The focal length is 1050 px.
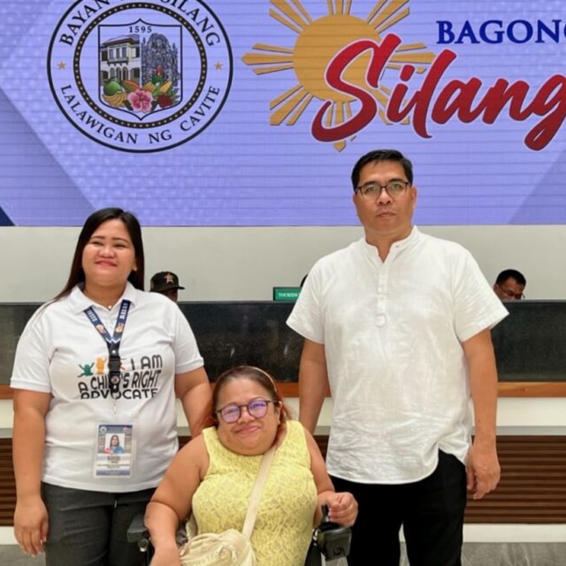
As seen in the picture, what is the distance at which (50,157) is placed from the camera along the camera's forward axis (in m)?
6.91

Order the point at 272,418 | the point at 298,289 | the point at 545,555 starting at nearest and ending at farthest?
the point at 272,418 → the point at 545,555 → the point at 298,289

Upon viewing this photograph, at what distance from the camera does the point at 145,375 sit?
7.87 ft

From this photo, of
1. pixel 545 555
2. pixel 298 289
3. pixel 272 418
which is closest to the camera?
pixel 272 418

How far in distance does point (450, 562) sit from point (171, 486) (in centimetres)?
65

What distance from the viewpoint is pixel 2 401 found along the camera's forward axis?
4657mm

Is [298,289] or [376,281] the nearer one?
[376,281]

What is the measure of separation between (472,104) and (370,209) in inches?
189

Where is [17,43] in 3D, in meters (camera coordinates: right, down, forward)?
(-1.74, -1.56, 6.92)

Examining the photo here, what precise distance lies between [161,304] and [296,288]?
3.70 m

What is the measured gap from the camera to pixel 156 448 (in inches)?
95.1

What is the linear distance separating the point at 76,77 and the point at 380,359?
5093 millimetres

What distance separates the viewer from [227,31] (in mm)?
6951

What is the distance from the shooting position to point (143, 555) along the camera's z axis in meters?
2.36

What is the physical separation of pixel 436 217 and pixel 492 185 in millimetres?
422

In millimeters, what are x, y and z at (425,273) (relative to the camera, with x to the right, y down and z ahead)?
(322, -21, 2381)

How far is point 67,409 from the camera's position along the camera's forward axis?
2.37 metres

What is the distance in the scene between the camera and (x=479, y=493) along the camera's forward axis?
7.82 feet

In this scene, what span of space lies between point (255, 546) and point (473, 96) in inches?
206

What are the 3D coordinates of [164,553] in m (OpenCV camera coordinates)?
(-0.24, 0.55, 2.10)

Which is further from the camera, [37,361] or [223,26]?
[223,26]

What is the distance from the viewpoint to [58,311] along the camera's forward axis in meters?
2.42

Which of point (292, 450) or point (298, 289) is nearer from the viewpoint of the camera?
point (292, 450)
